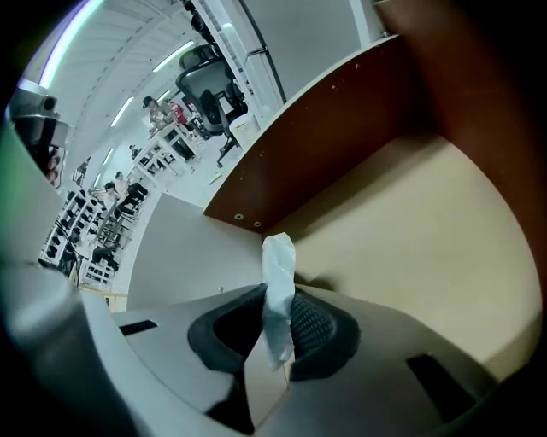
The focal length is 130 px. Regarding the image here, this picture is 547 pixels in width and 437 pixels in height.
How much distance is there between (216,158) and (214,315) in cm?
207.9

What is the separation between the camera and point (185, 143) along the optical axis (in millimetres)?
1926

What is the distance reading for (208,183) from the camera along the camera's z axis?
1415 mm

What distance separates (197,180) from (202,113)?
0.874 m

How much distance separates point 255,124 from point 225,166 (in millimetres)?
725

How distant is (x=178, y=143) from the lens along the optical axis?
183.3 cm

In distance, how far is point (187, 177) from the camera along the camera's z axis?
1764 millimetres

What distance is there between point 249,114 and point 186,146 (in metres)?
1.836

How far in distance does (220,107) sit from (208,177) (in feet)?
2.759

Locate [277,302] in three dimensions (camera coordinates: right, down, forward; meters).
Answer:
(0.002, 0.066, 0.091)

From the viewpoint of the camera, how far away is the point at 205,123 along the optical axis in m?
1.043

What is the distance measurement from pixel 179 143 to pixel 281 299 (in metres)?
2.878

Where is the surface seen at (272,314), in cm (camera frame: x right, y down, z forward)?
(-0.2, 7.8, 9.0)

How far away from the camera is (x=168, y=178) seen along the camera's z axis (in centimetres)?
215.3

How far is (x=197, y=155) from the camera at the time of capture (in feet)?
6.772

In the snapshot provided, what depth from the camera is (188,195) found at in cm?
148.4

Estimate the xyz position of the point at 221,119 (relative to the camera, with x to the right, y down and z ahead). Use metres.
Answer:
(-0.533, -0.991, 1.049)

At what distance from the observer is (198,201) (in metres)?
1.320
